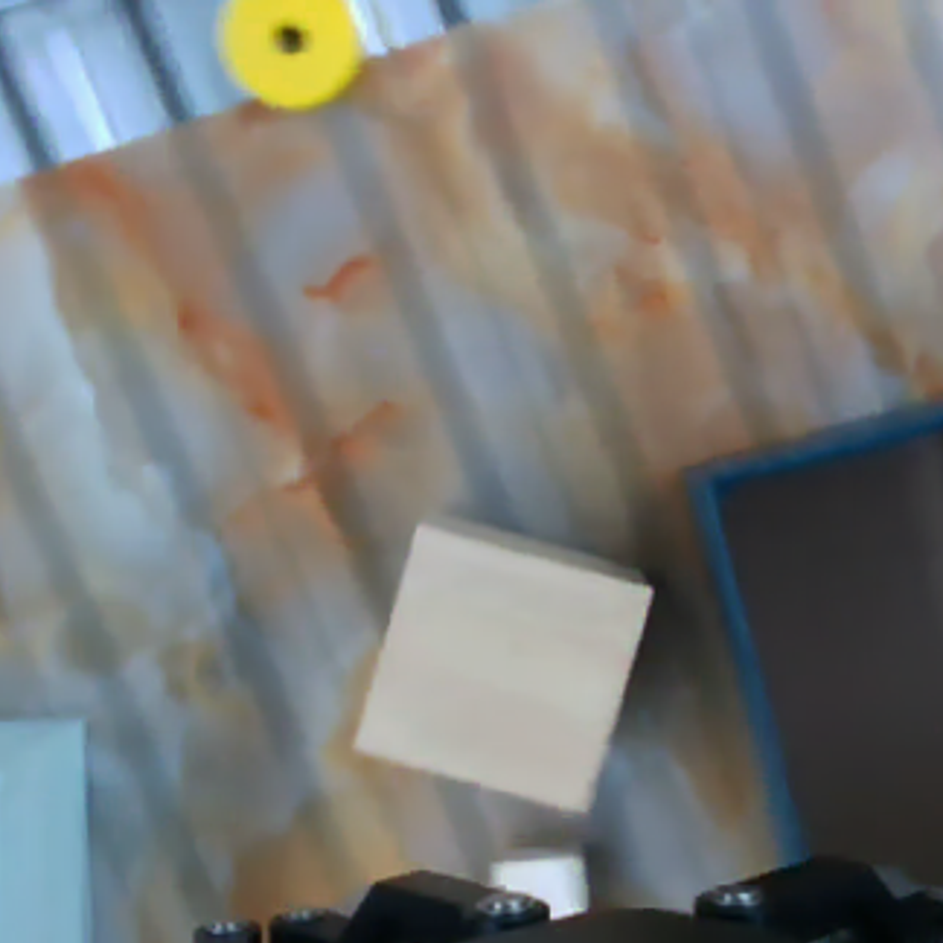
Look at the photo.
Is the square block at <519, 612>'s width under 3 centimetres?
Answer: No
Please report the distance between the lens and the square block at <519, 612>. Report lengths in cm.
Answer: 33.0 centimetres
